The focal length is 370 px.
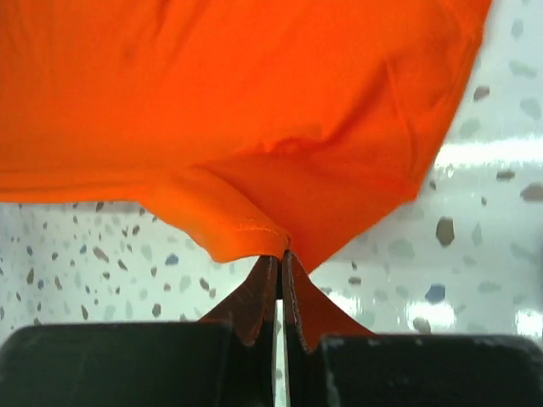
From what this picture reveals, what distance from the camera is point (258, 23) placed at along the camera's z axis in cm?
32.0

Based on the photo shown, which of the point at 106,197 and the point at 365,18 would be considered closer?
the point at 365,18

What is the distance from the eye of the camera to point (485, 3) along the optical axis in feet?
0.80

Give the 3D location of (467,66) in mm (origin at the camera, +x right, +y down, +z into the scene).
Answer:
(133, -93, 250)

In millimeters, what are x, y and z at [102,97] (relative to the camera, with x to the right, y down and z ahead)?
(-183, -115, 411)

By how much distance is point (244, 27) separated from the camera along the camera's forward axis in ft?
1.07

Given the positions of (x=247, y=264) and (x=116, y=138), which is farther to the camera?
(x=116, y=138)

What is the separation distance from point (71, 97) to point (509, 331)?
477 mm

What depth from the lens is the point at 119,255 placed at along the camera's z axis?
431mm

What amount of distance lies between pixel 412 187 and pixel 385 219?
0.03 metres

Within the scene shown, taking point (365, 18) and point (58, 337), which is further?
point (365, 18)

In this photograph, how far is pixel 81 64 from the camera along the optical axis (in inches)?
16.99

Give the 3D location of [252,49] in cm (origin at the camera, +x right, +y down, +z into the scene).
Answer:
(-1.6, -13.2, 32.3)

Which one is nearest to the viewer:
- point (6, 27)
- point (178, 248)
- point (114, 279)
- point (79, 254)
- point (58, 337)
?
point (58, 337)

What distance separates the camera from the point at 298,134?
29.5 centimetres

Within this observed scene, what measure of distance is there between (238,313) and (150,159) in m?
0.32

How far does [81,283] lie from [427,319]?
0.41 meters

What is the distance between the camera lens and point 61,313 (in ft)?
1.60

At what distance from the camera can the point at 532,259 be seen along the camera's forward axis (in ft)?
0.77

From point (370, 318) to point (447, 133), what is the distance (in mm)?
149

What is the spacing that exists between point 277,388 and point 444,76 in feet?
0.79

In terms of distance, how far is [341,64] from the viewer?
28.0cm

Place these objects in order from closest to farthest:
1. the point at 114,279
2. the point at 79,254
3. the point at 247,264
the point at 247,264
the point at 114,279
the point at 79,254
